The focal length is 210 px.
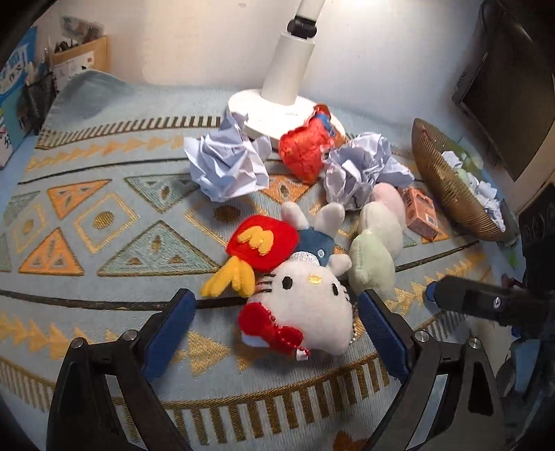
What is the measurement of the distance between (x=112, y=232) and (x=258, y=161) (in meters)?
0.122

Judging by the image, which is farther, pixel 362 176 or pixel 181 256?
pixel 362 176

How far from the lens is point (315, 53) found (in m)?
0.256

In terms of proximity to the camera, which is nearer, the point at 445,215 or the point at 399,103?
the point at 445,215

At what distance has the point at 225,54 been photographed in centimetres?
23.9

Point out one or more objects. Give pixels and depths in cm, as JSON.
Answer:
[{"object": "white cat plush", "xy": [305, 312], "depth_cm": 9.3}, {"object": "patterned rug", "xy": [104, 215], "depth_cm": 12.6}]

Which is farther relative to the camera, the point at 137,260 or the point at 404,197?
the point at 404,197

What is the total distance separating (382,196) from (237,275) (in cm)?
13.5

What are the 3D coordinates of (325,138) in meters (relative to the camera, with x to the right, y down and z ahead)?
(0.048, -0.089, 0.187)

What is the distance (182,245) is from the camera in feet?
0.439

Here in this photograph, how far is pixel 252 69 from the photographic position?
27.0 cm

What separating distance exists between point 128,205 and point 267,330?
0.137 metres

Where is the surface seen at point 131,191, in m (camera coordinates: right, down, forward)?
(-0.118, -0.033, 0.145)

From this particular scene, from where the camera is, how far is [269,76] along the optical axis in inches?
9.00

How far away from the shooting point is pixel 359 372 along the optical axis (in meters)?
0.113

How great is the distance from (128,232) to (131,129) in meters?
0.146

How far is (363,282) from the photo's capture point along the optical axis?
11.9cm

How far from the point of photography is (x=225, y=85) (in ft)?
0.936
